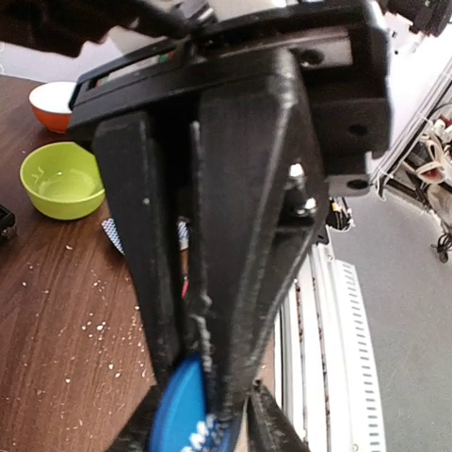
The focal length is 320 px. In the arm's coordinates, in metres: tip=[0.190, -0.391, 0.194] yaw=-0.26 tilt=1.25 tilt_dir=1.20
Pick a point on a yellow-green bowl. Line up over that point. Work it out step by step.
Yellow-green bowl: pixel (61, 181)
Going straight down, the gripper lands at: (208, 397)
Gap right in the image ≈ -0.150 m
Gap up in the image ≈ 0.283 m
Image right, in the arm's axes = (cos(yaw), sin(yaw)) = (cos(-0.26), sin(-0.26)) = (0.966, -0.257)
Image up, in the arm's axes = (-sin(yaw), cos(yaw)) = (0.257, 0.966)
Move = gap right · image right + gap up · image up = -0.150 · (0.966, -0.257) + 0.283 · (0.257, 0.966) = (-0.072, 0.312) m
New position = tip + move = (0.190, -0.391) + (-0.072, 0.312) = (0.118, -0.079) m
Distance to move = √((-0.072)² + 0.312²) = 0.320 m
Lined up before moving (within 0.02 m)? 0.320 ≥ 0.02, so no
